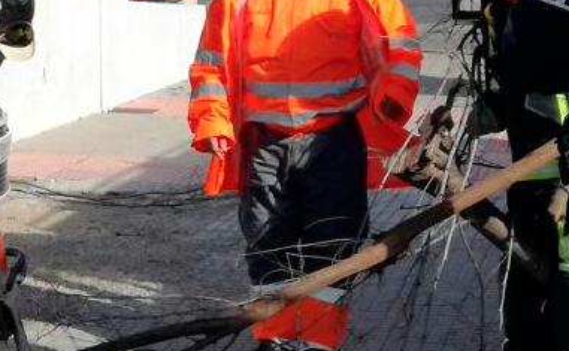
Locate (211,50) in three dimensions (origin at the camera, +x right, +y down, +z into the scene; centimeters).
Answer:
(-30, -52, 562)

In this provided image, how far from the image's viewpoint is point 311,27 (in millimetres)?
5497

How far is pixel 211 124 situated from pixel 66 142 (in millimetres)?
6935

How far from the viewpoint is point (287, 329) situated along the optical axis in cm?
541

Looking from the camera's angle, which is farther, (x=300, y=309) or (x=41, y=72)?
(x=41, y=72)

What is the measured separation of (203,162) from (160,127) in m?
2.31

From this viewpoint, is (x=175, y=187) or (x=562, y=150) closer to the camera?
(x=562, y=150)

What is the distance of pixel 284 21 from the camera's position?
5516 millimetres

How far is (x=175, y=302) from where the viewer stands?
5.92 meters

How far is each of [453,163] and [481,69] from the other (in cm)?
55

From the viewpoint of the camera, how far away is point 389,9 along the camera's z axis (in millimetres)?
5520

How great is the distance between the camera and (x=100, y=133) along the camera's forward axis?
12883 millimetres

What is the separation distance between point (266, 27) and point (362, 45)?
1.30ft

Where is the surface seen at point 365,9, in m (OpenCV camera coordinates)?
(0.32, -0.67, 5.50)

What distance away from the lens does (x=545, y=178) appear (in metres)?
4.68

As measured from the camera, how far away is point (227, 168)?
18.9 feet

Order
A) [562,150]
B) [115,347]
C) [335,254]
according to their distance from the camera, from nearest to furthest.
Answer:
[562,150]
[115,347]
[335,254]

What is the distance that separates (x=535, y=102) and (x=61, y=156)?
7573 millimetres

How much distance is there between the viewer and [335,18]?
5.50m

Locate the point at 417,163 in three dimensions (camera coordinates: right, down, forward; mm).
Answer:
(448, -41, 4626)

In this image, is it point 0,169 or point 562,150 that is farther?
point 0,169

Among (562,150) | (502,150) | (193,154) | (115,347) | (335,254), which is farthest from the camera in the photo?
(193,154)

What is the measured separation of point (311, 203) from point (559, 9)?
109 inches
